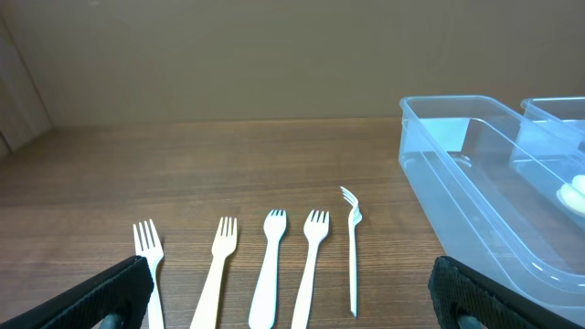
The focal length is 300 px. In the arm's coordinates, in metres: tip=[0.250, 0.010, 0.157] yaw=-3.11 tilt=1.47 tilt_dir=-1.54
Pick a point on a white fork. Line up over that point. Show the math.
White fork: pixel (153, 249)
Going straight down, the gripper lands: below the picture
Error right in the picture ≈ -0.159 m
Error up in the picture ≈ 0.164 m
Picture right, in the arm's axes = (cos(yaw), sin(yaw)) = (cos(-3.11), sin(-3.11)) = (-1.000, -0.032)
Picture up, in the arm's axes = (-sin(yaw), cos(yaw)) = (0.032, -1.000)
Move = error right × picture right + error up × picture up = -0.159 × (-1.000, -0.032) + 0.164 × (0.032, -1.000) = (0.164, -0.159) m
Goal = tip + move = (0.250, 0.010) + (0.164, -0.159) = (0.414, -0.149) m
Length of the move = √(0.164² + (-0.159)²) = 0.228 m
Lined up before moving (within 0.02 m)? 0.228 ≥ 0.02, so no
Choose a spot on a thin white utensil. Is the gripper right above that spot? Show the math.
Thin white utensil: pixel (262, 310)
Going straight down, the gripper lands: below the picture
Error right in the picture ≈ -0.031 m
Error up in the picture ≈ 0.091 m
Picture right, in the arm's axes = (cos(yaw), sin(yaw)) = (cos(-3.11), sin(-3.11)) = (-1.000, -0.032)
Picture up, in the arm's axes = (-sin(yaw), cos(yaw)) = (0.032, -1.000)
Move = error right × picture right + error up × picture up = -0.031 × (-1.000, -0.032) + 0.091 × (0.032, -1.000) = (0.034, -0.090) m
Goal = tip + move = (0.250, 0.010) + (0.034, -0.090) = (0.284, -0.080) m
Length of the move = √(0.034² + (-0.090)²) = 0.096 m
Lined up (within 0.02 m)? 0.096 ≥ 0.02, so no
